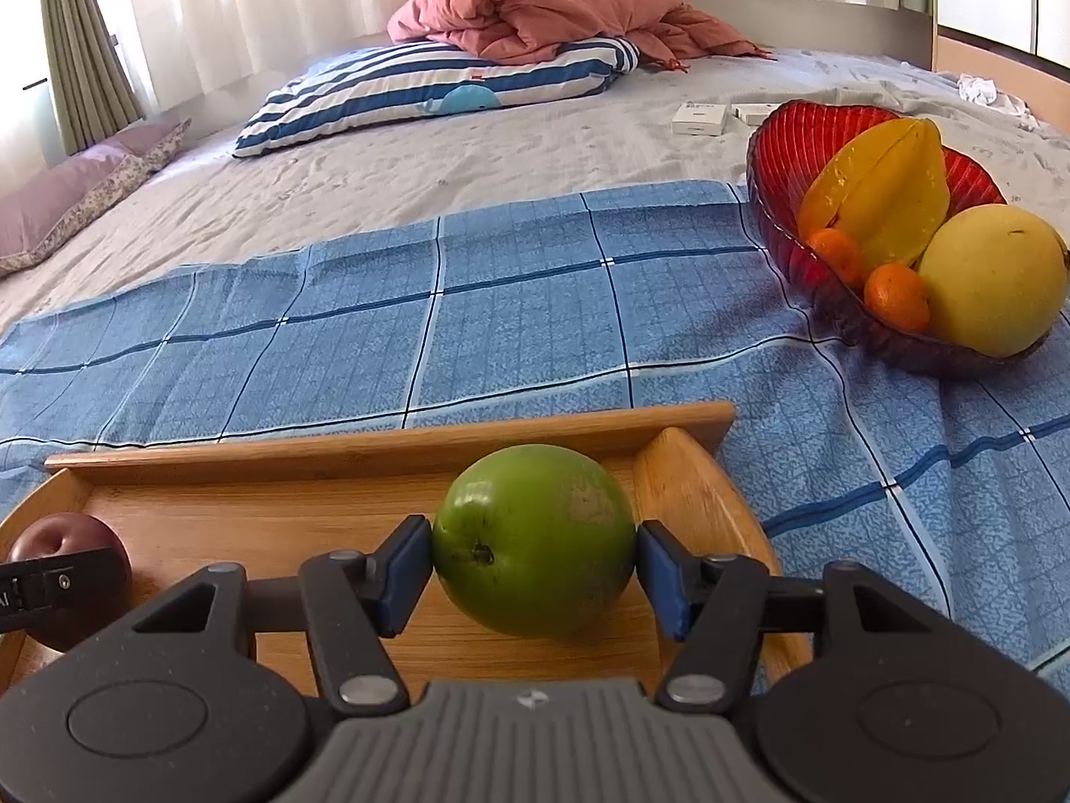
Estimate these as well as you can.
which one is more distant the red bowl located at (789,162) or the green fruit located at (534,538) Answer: the red bowl
